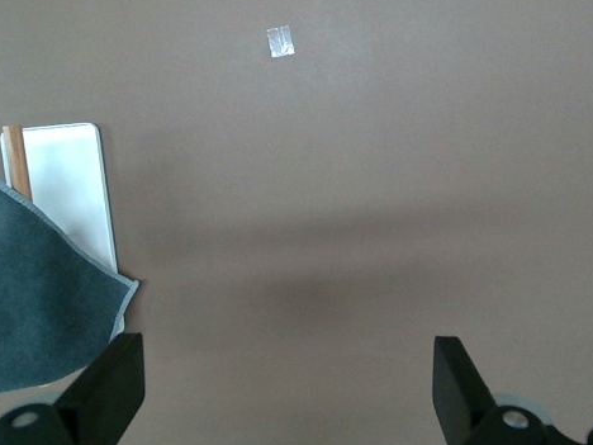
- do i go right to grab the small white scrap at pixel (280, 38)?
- No
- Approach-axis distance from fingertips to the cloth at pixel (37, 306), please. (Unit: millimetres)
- 271 mm
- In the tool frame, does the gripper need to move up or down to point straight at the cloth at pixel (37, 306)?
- Down
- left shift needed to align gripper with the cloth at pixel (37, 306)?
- Yes
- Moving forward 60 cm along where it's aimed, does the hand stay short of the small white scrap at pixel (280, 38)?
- No
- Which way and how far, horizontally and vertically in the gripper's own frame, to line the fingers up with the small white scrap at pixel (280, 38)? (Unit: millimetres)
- Left: 34 mm, up: 158 mm
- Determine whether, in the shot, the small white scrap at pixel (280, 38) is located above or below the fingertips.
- Above
